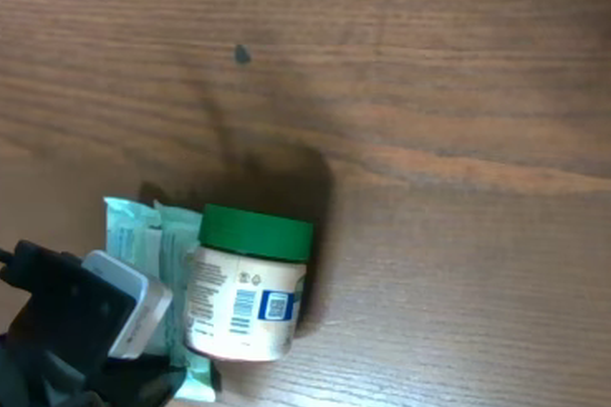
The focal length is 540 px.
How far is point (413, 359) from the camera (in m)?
0.333
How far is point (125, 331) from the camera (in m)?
0.248
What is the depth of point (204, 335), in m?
0.294
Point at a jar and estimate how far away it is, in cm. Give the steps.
Location: (252, 252)
Endpoints: (231, 358), (258, 214)
Span in the image = sqrt((258 - 231)^2 + (358 - 214)^2) = 147 px
Actual span ≈ 8.1 cm
Depth = focal length * actual span / span in the image = 540 * 8.1 / 147 = 29.8 cm
